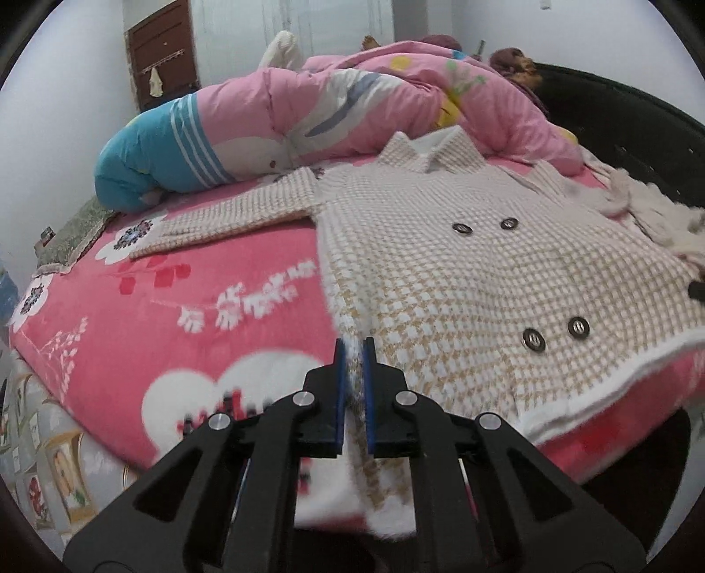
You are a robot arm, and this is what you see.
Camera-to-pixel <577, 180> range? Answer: 548 mm
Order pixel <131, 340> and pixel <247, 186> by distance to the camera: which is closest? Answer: pixel <131, 340>
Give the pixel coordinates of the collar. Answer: <434, 151>
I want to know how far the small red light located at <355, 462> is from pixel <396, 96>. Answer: no small red light visible
